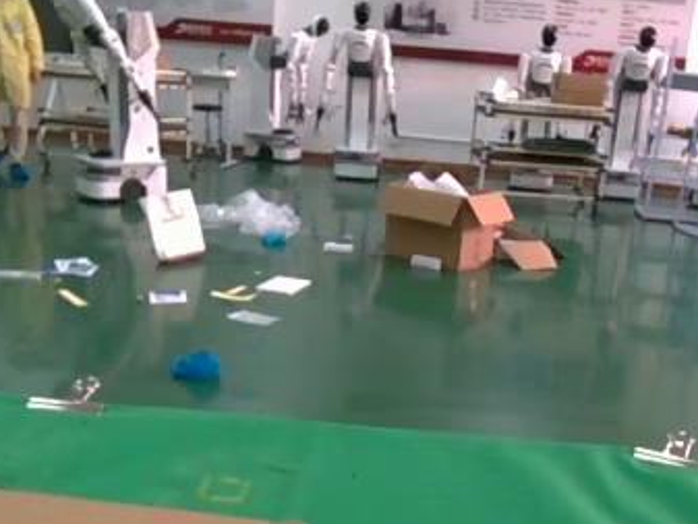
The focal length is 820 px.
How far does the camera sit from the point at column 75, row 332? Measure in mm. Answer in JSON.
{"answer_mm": 3189}

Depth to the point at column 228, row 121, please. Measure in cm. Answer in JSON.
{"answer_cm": 779.0}

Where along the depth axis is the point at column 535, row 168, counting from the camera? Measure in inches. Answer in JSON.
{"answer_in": 279.3}

